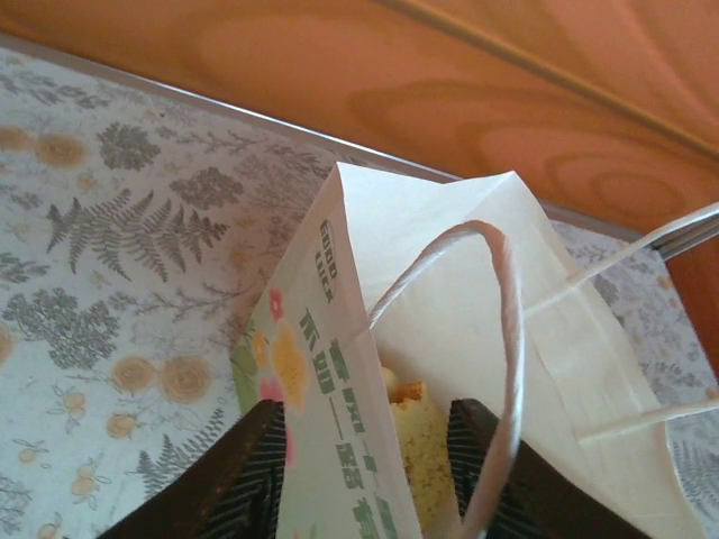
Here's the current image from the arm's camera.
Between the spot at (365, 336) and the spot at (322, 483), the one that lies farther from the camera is the spot at (322, 483).
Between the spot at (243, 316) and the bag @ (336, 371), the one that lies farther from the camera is the spot at (243, 316).
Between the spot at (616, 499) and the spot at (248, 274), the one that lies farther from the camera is the spot at (248, 274).
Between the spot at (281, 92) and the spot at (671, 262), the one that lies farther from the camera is the spot at (671, 262).
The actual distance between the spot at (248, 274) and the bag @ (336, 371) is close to 27 centimeters.
